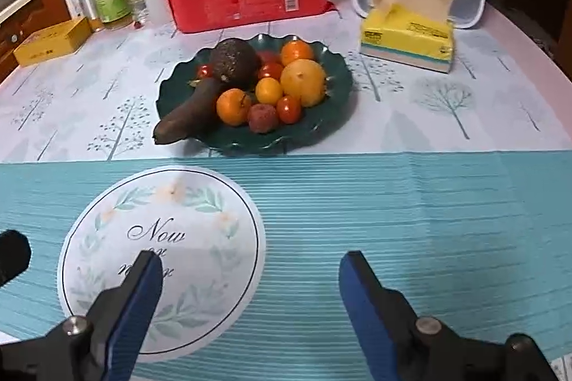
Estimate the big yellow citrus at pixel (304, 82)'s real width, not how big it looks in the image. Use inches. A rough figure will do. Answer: 2 in.
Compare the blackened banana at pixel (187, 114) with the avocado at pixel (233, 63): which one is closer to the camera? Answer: The blackened banana.
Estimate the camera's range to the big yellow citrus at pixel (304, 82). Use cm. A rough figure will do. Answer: 37 cm.
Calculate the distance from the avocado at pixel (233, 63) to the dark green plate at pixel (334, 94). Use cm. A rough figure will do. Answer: 12 cm.
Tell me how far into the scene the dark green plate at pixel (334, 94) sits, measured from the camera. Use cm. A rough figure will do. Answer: 39 cm.
